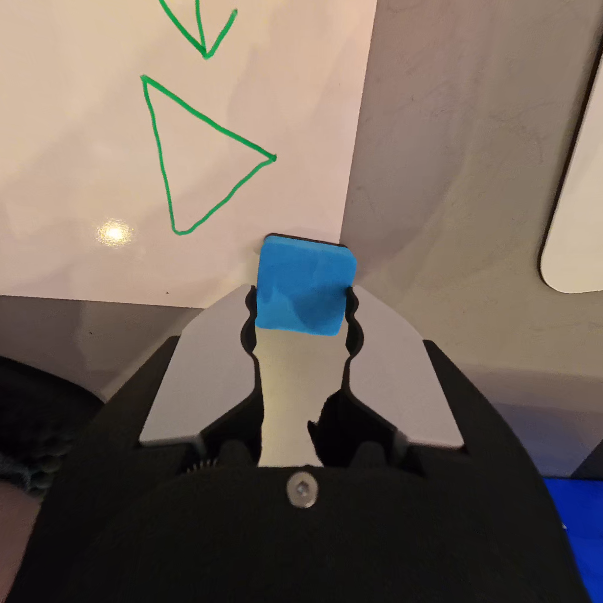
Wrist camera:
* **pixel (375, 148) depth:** 13.6 centimeters
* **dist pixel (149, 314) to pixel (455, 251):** 19.4 centimeters
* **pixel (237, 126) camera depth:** 12.9 centimeters
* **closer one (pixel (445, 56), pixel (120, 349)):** Pixel (445, 56)
